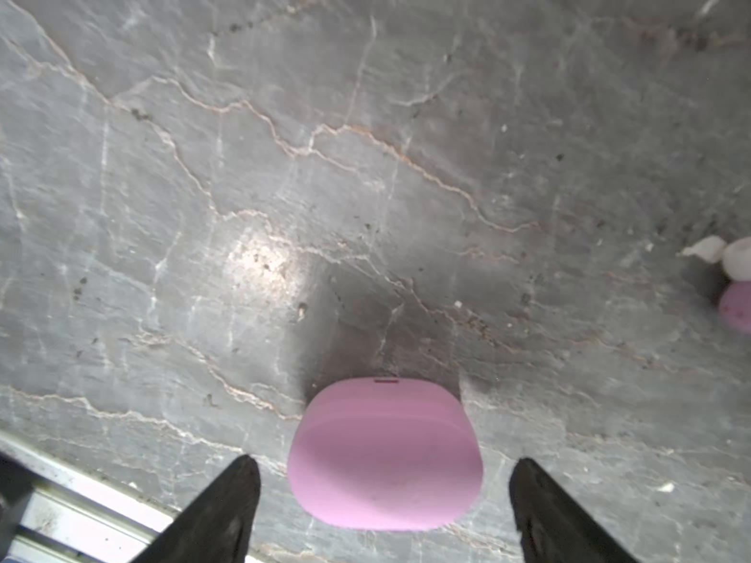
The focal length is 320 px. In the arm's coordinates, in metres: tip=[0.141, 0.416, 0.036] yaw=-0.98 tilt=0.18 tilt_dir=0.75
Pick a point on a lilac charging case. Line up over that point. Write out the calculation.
Lilac charging case: pixel (384, 458)
Where the gripper would land: (383, 472)
Offset right in the picture ~ 0.001 m
Offset up in the picture ~ 0.008 m
Picture right, in the arm's axes = (cos(yaw), sin(yaw)) = (cos(-0.98), sin(-0.98)) = (0.557, -0.830)
Picture up, in the arm's axes = (-sin(yaw), cos(yaw)) = (0.830, 0.557)
Move = offset right * picture right + offset up * picture up = 0.001 * (0.557, -0.830) + 0.008 * (0.830, 0.557) = (0.007, 0.004) m
New position = tip + move = (0.141, 0.416) + (0.007, 0.004) = (0.148, 0.420) m
Length of the move = sqrt(0.007**2 + 0.004**2) = 0.008 m
Lined up to begin with (within 0.02 m)? 0.008 < 0.02, so yes
